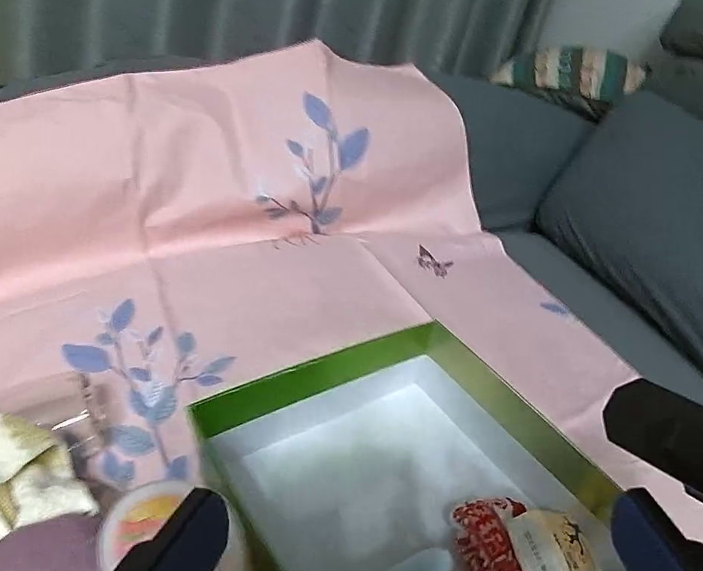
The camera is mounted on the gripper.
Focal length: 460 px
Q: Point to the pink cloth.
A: (124,193)
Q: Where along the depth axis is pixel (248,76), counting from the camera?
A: About 537 mm
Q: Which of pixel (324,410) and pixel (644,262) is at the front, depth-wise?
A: Pixel (324,410)
